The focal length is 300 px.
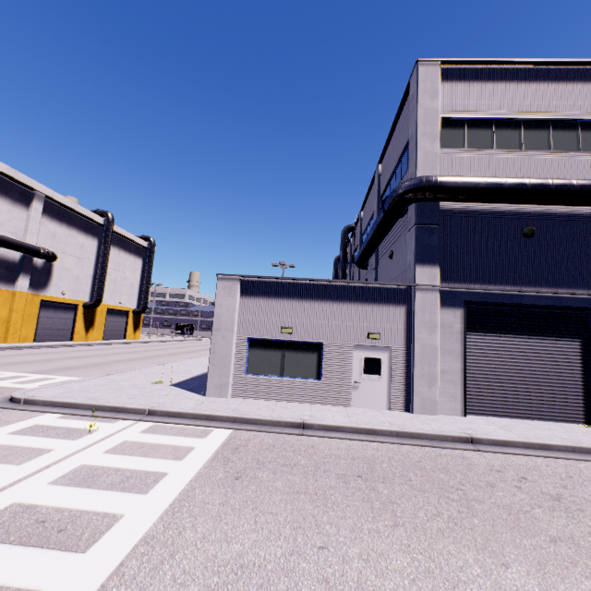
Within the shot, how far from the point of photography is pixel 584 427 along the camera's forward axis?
10828 mm

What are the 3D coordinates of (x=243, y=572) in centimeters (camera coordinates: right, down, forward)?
(-65, 344, 366)

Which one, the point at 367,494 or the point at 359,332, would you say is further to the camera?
the point at 359,332

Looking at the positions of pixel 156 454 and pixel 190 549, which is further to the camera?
pixel 156 454

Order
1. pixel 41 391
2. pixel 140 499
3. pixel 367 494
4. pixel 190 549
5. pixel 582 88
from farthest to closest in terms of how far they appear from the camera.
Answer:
pixel 582 88 → pixel 41 391 → pixel 367 494 → pixel 140 499 → pixel 190 549

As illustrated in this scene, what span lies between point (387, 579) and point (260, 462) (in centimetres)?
365

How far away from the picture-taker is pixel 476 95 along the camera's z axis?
42.1ft

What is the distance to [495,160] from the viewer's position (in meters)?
12.4

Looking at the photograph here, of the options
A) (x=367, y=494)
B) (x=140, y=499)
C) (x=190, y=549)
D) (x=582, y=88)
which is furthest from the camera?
(x=582, y=88)

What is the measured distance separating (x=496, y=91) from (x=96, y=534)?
743 inches

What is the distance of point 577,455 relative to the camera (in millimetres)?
8352

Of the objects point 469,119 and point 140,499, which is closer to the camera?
point 140,499

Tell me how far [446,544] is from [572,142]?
1598cm

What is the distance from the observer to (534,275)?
461 inches

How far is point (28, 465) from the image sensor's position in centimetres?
592

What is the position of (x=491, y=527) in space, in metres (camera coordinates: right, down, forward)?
(3.25, 3.85, 4.90)

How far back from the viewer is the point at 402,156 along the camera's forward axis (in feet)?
51.5

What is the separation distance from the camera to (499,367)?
11617 millimetres

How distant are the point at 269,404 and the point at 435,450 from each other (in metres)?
5.71

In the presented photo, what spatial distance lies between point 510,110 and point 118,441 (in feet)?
61.2

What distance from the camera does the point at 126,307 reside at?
1767 inches

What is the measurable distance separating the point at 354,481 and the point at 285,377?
5.94 meters

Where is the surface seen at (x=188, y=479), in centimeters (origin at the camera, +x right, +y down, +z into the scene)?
(-209, 361, 580)
